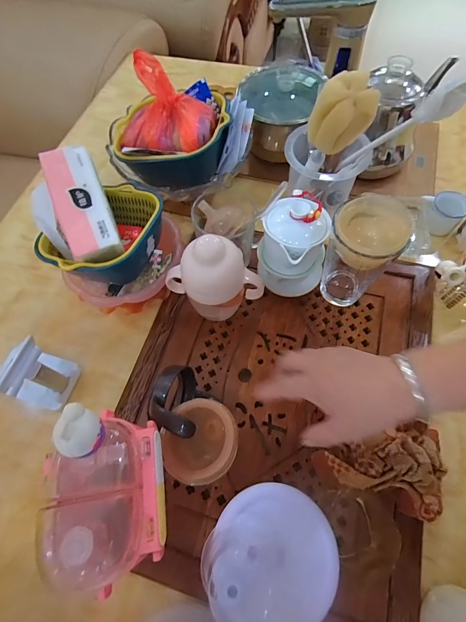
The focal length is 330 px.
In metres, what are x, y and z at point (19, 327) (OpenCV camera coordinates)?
(-0.326, 0.025, 0.499)

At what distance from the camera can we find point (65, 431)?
0.22m

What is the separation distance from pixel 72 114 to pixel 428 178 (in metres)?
0.86

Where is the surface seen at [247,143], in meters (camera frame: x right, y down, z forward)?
(0.023, -0.272, 0.529)

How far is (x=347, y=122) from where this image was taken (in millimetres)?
313

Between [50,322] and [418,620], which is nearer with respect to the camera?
[418,620]

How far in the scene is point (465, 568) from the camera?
0.35 meters

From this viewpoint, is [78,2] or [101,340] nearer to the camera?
[101,340]

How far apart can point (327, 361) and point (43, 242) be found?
0.38 metres

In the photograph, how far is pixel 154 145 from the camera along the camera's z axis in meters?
0.49

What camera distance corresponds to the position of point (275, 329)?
0.47m

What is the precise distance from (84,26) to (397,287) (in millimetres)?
1132

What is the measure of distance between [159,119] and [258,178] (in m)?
0.20

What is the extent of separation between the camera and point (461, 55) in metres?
1.68

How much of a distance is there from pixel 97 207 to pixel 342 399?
33.6 cm

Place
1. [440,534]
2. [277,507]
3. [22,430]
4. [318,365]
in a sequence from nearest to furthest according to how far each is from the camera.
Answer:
[277,507] → [318,365] → [440,534] → [22,430]

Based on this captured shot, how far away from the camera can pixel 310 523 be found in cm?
26.3

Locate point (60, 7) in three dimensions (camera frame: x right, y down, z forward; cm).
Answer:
(-49.1, -86.3, 92.9)

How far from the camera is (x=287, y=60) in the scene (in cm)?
154.3

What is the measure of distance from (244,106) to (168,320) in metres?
0.36

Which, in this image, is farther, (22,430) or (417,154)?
(417,154)

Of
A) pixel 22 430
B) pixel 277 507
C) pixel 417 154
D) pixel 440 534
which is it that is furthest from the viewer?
pixel 417 154

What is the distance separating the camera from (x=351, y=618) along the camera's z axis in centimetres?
32.8
